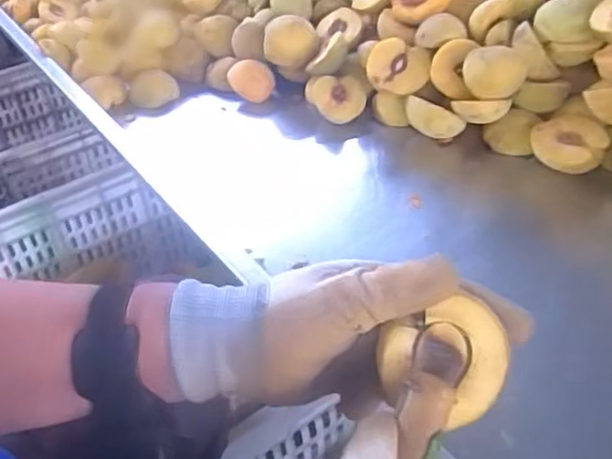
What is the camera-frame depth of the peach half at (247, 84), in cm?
86.7
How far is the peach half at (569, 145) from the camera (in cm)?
66.1
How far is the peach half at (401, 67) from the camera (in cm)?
74.8
